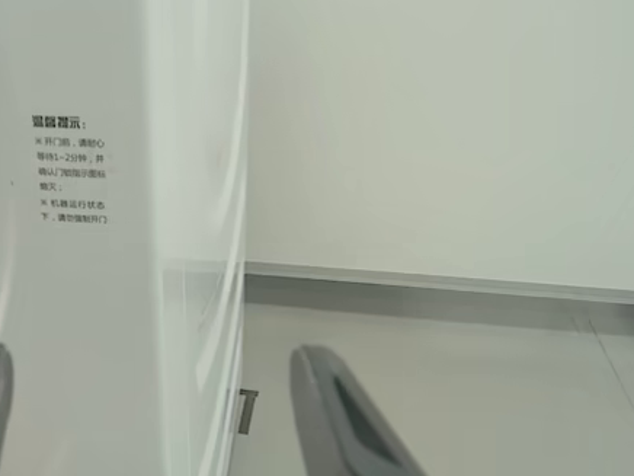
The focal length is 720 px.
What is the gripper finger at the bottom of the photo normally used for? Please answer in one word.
Grasping
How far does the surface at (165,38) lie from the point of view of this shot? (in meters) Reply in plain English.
Looks like 0.28 m.
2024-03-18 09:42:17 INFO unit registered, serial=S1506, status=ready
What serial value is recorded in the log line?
The recorded serial value is S1506.
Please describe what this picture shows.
The picture shows the side of a glossy white appliance-like object bearing printed Chinese text, with a pale wall and a grey floor behind it and part of a grey gripper in the foreground.
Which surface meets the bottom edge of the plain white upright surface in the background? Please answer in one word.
Floor
